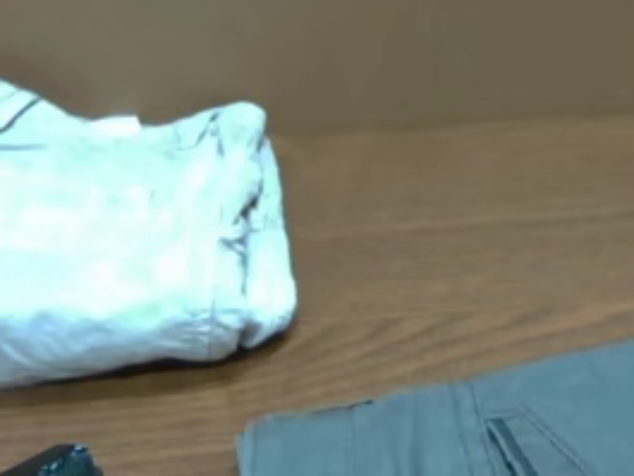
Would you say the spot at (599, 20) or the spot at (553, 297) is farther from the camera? spot at (599, 20)
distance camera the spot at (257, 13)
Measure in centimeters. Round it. 58
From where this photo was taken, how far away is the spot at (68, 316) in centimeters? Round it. 37
